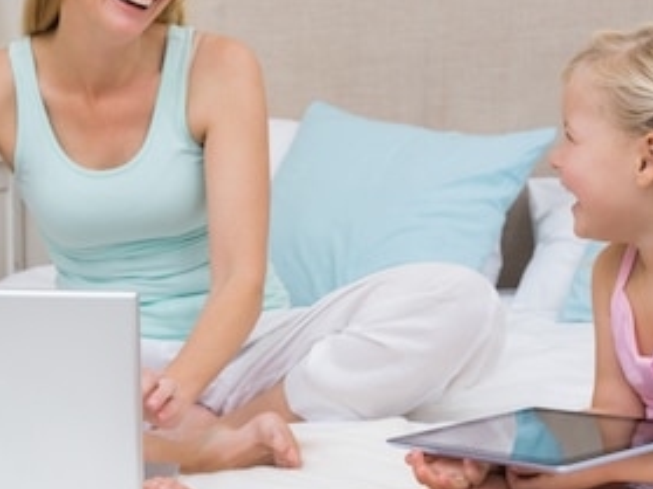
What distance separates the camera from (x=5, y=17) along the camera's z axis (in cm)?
327

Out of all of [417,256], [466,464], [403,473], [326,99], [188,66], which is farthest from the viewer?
[326,99]

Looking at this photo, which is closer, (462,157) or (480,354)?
(480,354)

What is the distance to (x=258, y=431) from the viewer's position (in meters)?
1.62

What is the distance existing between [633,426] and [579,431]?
0.18ft

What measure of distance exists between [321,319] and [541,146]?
0.78m

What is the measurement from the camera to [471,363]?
1.93 m

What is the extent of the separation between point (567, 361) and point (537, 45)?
0.82 m

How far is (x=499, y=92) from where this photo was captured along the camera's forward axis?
277 cm

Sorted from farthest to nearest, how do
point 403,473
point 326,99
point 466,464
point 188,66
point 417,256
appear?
point 326,99
point 417,256
point 188,66
point 403,473
point 466,464

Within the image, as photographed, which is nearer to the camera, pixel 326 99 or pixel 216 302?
pixel 216 302

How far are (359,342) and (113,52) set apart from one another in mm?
459

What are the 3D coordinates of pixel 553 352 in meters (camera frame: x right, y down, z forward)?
(0.32, 0.15, 2.17)

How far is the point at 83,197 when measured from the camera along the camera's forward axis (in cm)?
185

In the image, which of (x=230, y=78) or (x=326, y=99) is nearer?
(x=230, y=78)

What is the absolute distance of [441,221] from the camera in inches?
95.6

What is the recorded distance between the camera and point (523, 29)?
9.03ft

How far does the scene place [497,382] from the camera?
2016mm

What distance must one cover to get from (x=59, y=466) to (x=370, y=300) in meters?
0.68

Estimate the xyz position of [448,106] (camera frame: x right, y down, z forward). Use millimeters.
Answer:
(222, -252, 2805)

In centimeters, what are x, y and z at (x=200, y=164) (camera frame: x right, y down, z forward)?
(-15, -10, 188)

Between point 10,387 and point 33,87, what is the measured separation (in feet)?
2.30

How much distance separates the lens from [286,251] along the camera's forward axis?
2458 millimetres
